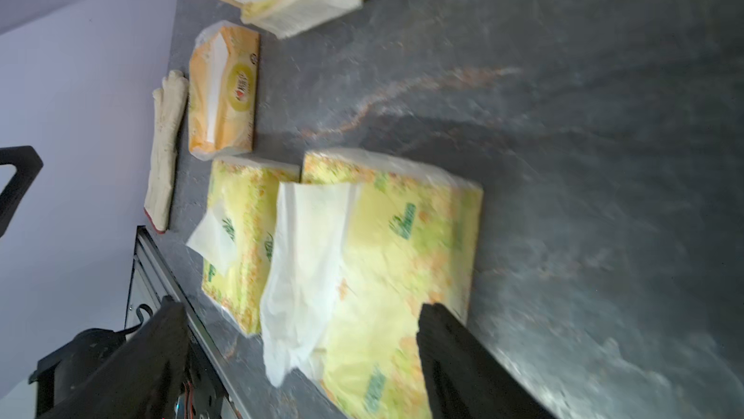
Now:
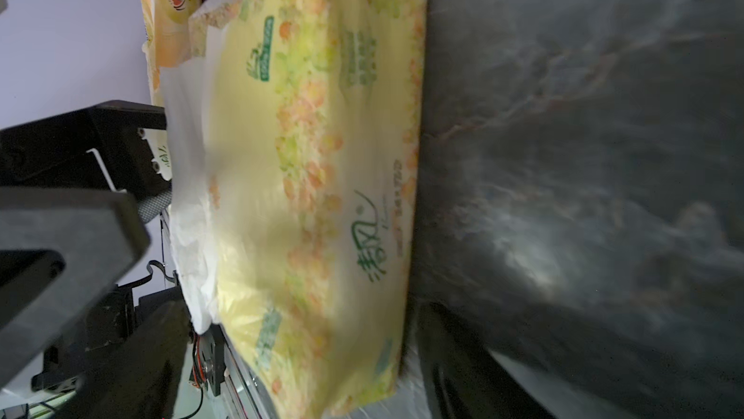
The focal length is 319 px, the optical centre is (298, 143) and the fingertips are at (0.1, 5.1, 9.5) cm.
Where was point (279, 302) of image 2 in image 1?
[384, 369]
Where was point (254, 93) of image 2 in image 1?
[393, 240]
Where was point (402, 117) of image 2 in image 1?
[465, 260]
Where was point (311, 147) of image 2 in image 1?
[434, 284]
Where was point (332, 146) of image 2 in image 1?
[446, 284]
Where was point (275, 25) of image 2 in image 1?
[416, 211]
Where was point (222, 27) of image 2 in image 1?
[356, 183]
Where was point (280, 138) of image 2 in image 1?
[411, 271]
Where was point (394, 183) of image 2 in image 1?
[462, 300]
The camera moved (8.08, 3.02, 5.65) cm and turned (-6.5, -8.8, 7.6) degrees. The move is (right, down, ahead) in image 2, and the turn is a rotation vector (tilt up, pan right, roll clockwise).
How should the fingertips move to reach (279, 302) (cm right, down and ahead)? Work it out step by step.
Same point in image 1: (384, 369)
Lens distortion: small
Corrected for the turn = (384, 369) rotated by (6.5, 8.8, -7.6) degrees = (458, 314)
Shift in x = 458 − 279 = 179 px
Pixels from centre = 458 − 298 = 160 px
Depth = (focal length × move right − pixels from centre × move ahead) ÷ shift = (319 × 8.08 − 160 × 5.65) ÷ 179 = (2577.52 − 904) ÷ 179 = 1673.52 ÷ 179 = 9.3 cm
Right of the camera ≈ -0.6 cm
Down from the camera ≈ 4.4 cm
From the fingertips = (right, down, depth) − fingertips = (-0.6, 4.4, 9.3) − (0.1, 5.1, 9.5) = (-0.7, -0.7, -0.2) cm
Between the fingers? yes
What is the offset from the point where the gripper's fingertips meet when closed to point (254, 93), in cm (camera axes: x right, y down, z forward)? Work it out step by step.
Same point in image 1: (393, 240)
Lens distortion: small
Corrected for the turn = (393, 240) rotated by (6.5, 8.8, -7.6) degrees = (456, 189)
Shift in x = 456 − 254 = 202 px
Pixels from centre = 456 − 298 = 158 px
Depth = (focal length × move right − pixels from centre × move ahead) ÷ shift = (319 × 8.08 − 158 × 5.65) ÷ 202 = (2577.52 − 892.7) ÷ 202 = 1684.82 ÷ 202 = 8.3 cm
Right of the camera = (x − centre x) × depth ÷ focal length = (254 − 298) × 8.3 ÷ 319 = -1.1 cm
Down from the camera = (y − centre y) × depth ÷ focal length = (93 − 143) × 8.3 ÷ 319 = -1.3 cm
From the fingertips = (right, down, depth) − fingertips = (-1.1, -1.3, 8.3) − (0.1, 5.1, 9.5) = (-1.2, -6.4, -1.2) cm
Between the fingers? no
